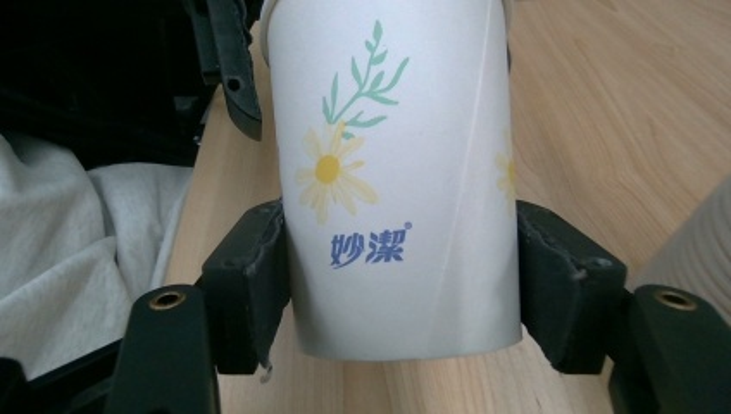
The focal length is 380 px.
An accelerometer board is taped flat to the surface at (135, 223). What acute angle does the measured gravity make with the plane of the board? 70 degrees
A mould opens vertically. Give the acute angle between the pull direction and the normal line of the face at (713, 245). 88 degrees
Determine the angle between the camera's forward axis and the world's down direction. 38 degrees
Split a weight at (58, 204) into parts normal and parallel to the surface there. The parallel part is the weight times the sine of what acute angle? 87 degrees
